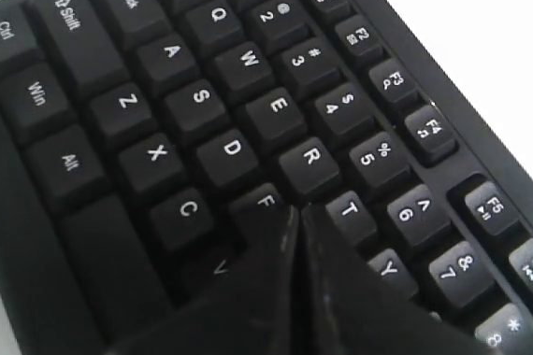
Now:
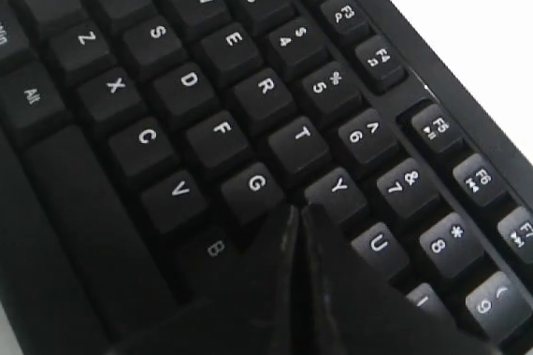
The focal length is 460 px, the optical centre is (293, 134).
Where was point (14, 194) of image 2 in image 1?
[48, 269]
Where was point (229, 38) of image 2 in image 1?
[274, 104]
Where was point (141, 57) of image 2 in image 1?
[184, 122]
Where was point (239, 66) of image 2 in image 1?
[285, 134]
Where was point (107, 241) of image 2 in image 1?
[145, 325]
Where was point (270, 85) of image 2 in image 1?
[317, 155]
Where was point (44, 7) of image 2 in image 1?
[84, 67]
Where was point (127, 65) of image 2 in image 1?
[169, 130]
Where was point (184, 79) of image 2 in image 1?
[228, 147]
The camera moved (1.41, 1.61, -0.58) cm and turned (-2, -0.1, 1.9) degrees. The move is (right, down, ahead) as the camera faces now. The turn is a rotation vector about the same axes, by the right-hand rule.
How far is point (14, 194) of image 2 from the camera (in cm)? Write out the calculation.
Match in image 1: (48, 269)
Lens distortion: small
Corrected for the turn = (48, 269) rotated by (2, 0.1, -1.9) degrees = (56, 260)
Disparity in y = 260 − 194 = 66 px
Pixels from centre = 260 − 134 = 126 px
Depth = (focal length × move down − pixels from centre × move ahead) / disparity = (460 × 1.61 − 126 × (-0.58)) / 66 = (740.6 − (-73.08)) / 66 = 813.68 / 66 = 12.3 cm
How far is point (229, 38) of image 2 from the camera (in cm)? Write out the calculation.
Match in image 1: (274, 104)
Lens distortion: small
Corrected for the turn = (274, 104) rotated by (2, 0.1, -1.9) degrees = (273, 88)
Disparity in y = 88 − 38 = 50 px
Pixels from centre = 88 − 134 = -46 px
Depth = (focal length × move down − pixels from centre × move ahead) / disparity = (460 × 1.61 − (-46) × (-0.58)) / 50 = (740.6 − 26.68) / 50 = 713.92 / 50 = 14.3 cm
